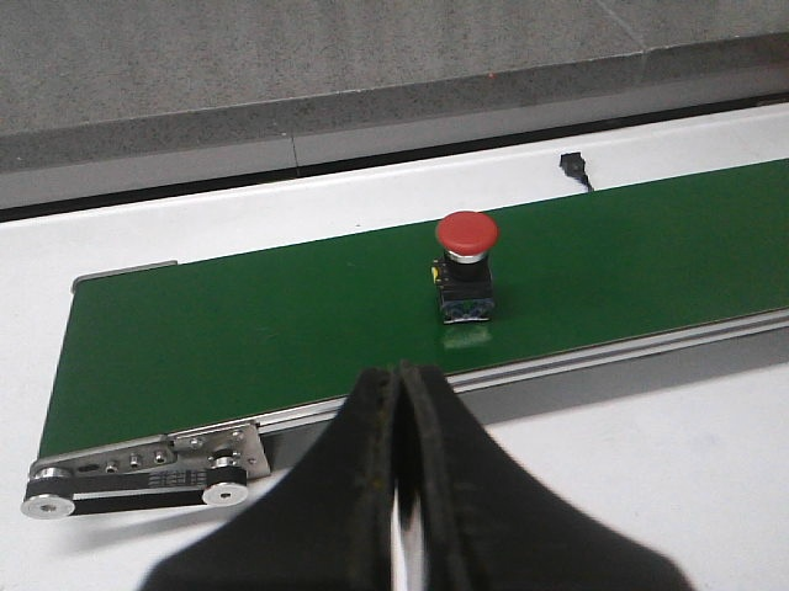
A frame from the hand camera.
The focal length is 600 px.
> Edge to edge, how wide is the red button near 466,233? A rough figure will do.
4 cm
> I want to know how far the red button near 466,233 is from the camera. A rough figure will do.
37 cm
